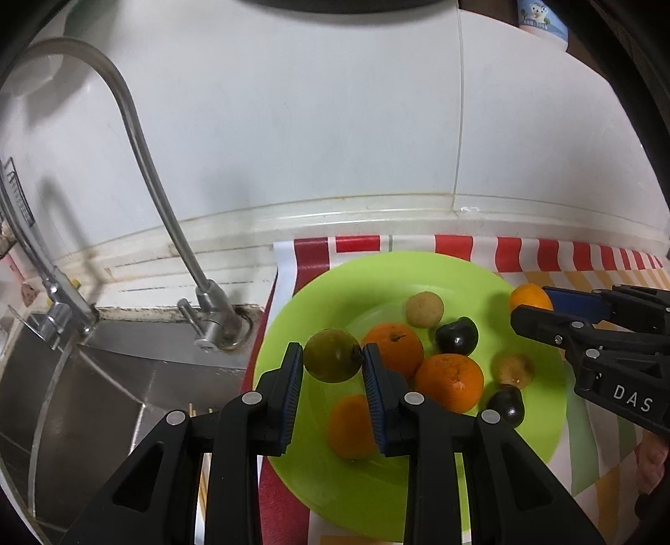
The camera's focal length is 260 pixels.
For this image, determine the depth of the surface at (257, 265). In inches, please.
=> ~10.3 inches
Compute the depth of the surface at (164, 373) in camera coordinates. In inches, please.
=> ~7.9 inches
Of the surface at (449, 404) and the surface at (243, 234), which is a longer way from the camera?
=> the surface at (243, 234)
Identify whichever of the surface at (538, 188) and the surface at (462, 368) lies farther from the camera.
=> the surface at (538, 188)
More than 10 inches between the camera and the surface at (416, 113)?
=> no
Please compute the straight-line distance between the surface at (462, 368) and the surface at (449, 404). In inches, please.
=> ~0.8 inches
